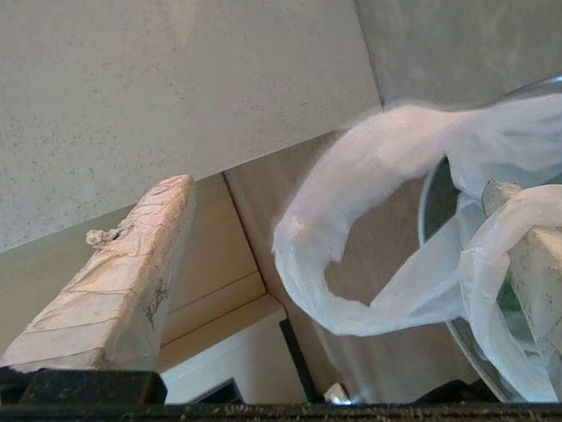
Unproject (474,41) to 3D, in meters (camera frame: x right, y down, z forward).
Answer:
(0.243, -0.212, 0.456)

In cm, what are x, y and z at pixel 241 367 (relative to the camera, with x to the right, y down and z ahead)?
(-22.9, 92.0, 224.3)

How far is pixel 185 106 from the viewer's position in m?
0.563

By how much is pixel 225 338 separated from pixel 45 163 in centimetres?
185.3

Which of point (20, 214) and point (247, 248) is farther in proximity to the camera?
point (247, 248)

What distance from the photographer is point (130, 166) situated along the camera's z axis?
21.49 inches

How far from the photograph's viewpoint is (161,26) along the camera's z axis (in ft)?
1.775

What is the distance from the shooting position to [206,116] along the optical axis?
0.575 metres

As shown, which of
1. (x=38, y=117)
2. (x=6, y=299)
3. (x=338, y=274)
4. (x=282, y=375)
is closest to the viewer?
(x=38, y=117)

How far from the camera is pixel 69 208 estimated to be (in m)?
0.525

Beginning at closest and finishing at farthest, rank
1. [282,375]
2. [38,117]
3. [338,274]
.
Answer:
[38,117] < [338,274] < [282,375]

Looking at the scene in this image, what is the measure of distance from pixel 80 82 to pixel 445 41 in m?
0.488

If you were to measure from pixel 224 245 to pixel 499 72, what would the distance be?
2.036 m

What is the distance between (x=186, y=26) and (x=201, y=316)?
1.996 m

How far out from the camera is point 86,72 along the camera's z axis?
51.7cm

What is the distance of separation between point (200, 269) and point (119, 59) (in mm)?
1881

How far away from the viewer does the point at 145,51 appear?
53.8 centimetres

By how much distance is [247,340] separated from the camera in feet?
7.227

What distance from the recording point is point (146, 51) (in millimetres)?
538

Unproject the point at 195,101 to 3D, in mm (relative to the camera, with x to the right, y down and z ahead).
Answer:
(-125, -161, 567)

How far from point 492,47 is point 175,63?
0.420 meters

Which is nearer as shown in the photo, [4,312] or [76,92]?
[76,92]
